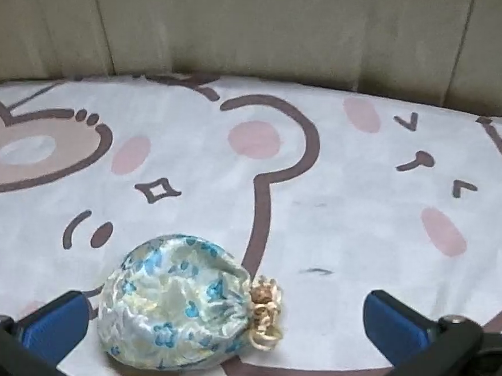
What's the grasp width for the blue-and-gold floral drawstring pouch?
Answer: approx. 10.2 centimeters
